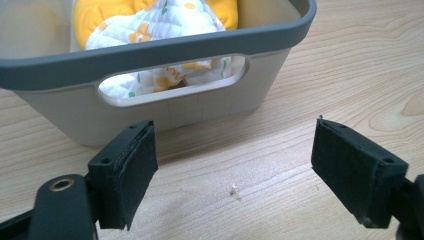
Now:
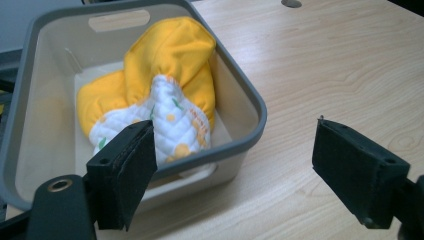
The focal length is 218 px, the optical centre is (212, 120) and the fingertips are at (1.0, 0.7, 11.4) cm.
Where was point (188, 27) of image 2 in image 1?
out of view
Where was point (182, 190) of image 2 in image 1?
[196, 110]
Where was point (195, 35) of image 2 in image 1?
out of view
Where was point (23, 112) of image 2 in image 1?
out of view
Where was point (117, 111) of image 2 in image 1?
[121, 18]
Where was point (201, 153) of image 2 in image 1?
[227, 32]
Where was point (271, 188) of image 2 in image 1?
[301, 124]
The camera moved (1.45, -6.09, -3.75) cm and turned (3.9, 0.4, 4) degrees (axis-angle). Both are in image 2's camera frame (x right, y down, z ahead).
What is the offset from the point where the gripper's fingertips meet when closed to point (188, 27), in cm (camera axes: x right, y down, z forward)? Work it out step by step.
Match in image 1: out of view, so can't triangulate
Depth by eye ≈ 22.1 cm
Right of the camera = (x − centre x) × depth ÷ focal length = (188 − 212) × 22.1 ÷ 218 = -2.4 cm
Down from the camera = (y − centre y) × depth ÷ focal length = (27 − 120) × 22.1 ÷ 218 = -9.4 cm
From the fingertips = (right, down, depth) − fingertips = (-2.4, -9.4, 22.1) − (1.0, 0.7, 11.4) = (-3.4, -10.1, 10.7) cm
Would the fingertips close on that exact spot? no
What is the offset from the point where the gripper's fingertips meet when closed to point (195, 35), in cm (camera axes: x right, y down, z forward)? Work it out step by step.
Match in image 1: out of view, so can't triangulate
Depth by eye ≈ 22.5 cm
Right of the camera = (x − centre x) × depth ÷ focal length = (195 − 212) × 22.5 ÷ 218 = -1.8 cm
Down from the camera = (y − centre y) × depth ÷ focal length = (35 − 120) × 22.5 ÷ 218 = -8.8 cm
From the fingertips = (right, down, depth) − fingertips = (-1.8, -8.8, 22.5) − (1.0, 0.7, 11.4) = (-2.8, -9.5, 11.1) cm
Would the fingertips close on that exact spot? no
